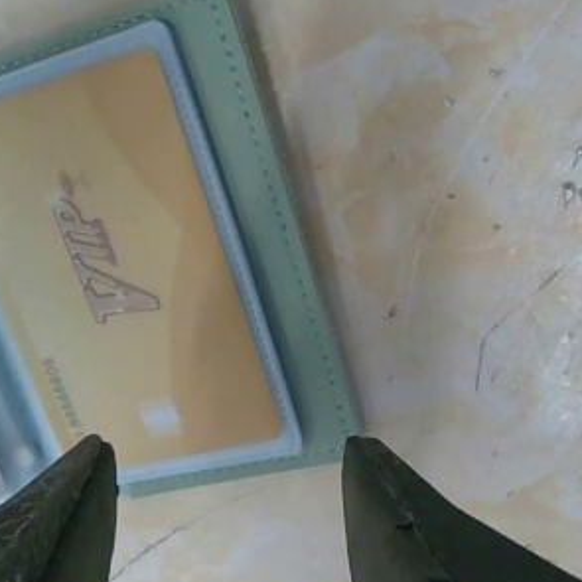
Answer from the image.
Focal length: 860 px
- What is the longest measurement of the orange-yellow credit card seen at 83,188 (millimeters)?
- Approximately 97mm
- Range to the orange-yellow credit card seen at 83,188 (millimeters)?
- Approximately 186mm
